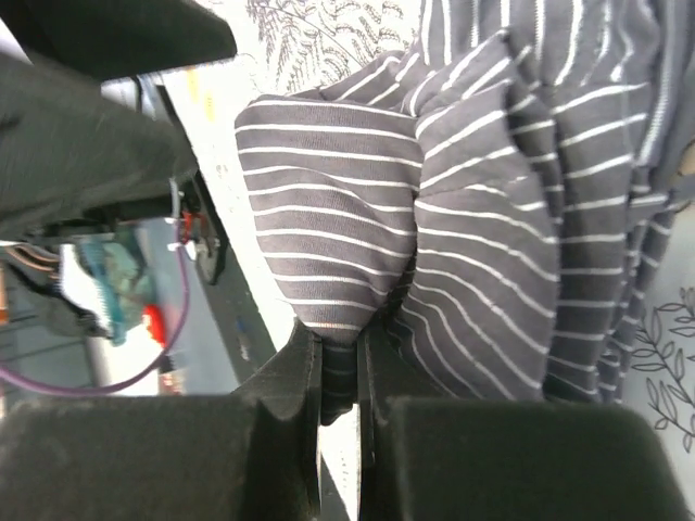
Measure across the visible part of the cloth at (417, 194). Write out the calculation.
Actual size ≈ 9.3 cm
Opposite edges: (249, 190), (648, 201)
Apparent size = √((648 − 249)² + (201 − 190)²) = 399 px
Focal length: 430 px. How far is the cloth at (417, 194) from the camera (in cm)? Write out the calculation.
Depth = focal length × actual size ÷ apparent size = 430 × 9.3 ÷ 399 = 10.0 cm
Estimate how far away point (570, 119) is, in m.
0.082
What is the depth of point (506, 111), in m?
0.084
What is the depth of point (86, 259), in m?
0.677
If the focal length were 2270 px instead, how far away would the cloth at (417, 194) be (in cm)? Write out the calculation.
Depth = focal length × actual size ÷ apparent size = 2270 × 9.3 ÷ 399 = 52.9 cm
